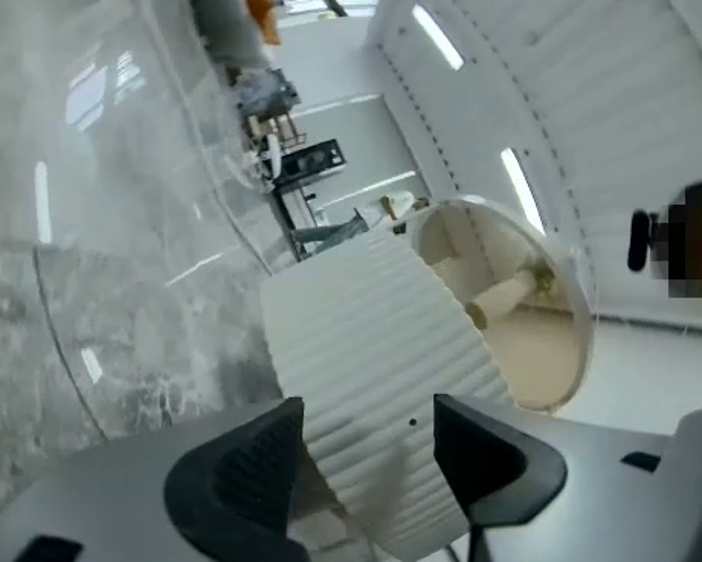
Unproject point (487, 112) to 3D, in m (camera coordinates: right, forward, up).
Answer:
(1.686, 2.231, 2.153)

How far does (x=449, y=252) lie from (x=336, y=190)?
3.40 meters

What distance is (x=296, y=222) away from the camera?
3.36 m

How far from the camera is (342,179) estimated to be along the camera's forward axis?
3.59 m

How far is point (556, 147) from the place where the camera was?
1674mm

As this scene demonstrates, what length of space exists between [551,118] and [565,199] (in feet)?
2.85

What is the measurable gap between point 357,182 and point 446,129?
167.4 centimetres

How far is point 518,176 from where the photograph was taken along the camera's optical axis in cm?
199.6

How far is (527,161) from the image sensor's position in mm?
2086

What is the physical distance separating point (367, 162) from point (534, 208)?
265.4 cm

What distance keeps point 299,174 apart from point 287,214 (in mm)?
733

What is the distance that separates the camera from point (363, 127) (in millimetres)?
3562

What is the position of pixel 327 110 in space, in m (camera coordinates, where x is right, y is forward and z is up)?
(-0.446, 3.444, 2.930)

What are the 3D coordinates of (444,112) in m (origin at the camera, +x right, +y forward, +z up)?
(1.394, 2.885, 2.600)

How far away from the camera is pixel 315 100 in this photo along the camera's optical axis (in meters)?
3.33

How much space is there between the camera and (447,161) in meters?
3.41

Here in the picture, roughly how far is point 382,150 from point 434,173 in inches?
38.40

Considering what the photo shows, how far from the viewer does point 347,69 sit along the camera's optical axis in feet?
10.90
